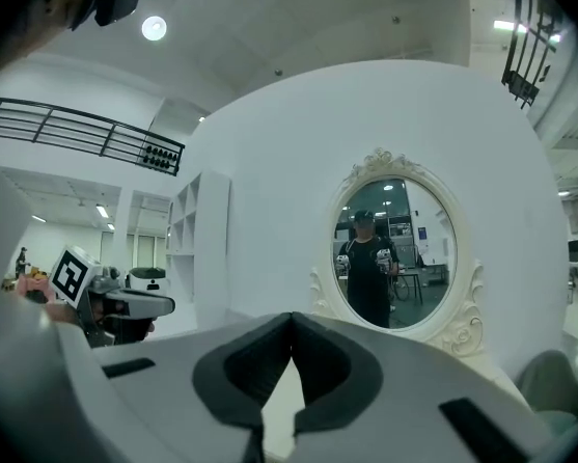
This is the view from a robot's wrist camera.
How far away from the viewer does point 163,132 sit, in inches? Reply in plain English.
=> The distance between the lens and point 163,132 is 114 inches.
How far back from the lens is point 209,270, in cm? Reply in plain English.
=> In this image, the depth of point 209,270 is roughly 100 centimeters.
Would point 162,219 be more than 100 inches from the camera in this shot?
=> yes
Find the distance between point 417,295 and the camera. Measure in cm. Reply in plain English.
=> Along the camera's viewing axis, point 417,295 is 42 centimeters out.
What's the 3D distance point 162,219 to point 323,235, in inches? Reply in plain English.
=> Straight-line distance, point 162,219 to point 323,235: 193 inches.
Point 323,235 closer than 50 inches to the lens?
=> yes
